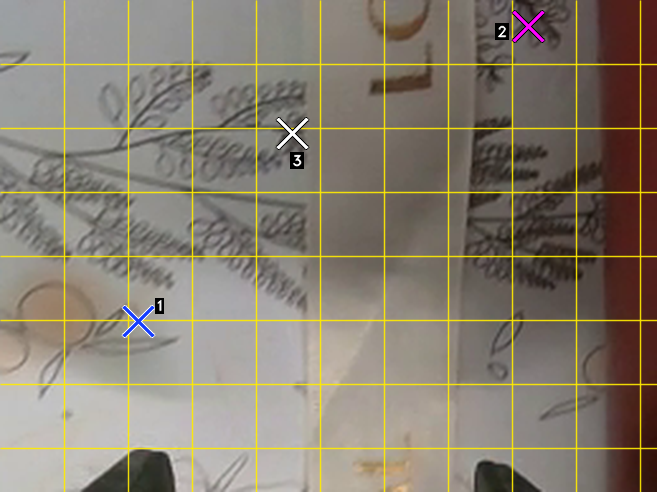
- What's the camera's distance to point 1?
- 15.6cm
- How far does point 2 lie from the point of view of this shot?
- 14.5cm
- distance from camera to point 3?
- 14.8cm
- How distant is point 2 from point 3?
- 3.7cm
